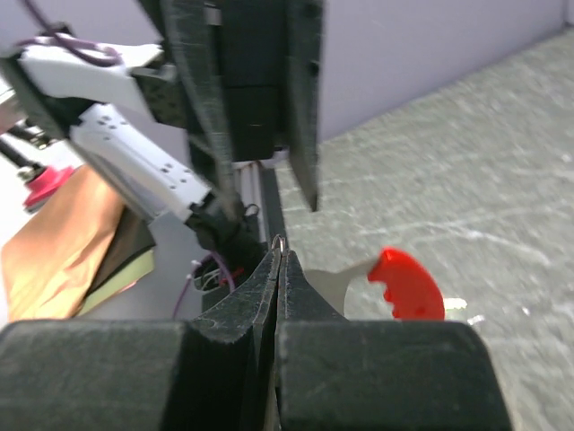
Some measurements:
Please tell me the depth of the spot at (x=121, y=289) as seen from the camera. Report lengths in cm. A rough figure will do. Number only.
71

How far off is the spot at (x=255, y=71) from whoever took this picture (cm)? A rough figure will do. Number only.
21

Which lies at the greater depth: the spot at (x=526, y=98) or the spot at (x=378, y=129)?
spot at (x=378, y=129)

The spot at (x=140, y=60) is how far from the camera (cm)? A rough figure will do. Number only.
35

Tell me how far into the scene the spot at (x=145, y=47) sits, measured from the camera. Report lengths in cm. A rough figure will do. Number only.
37

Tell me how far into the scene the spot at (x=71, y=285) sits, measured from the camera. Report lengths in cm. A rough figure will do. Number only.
73

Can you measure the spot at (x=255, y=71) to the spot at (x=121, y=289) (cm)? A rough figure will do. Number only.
64

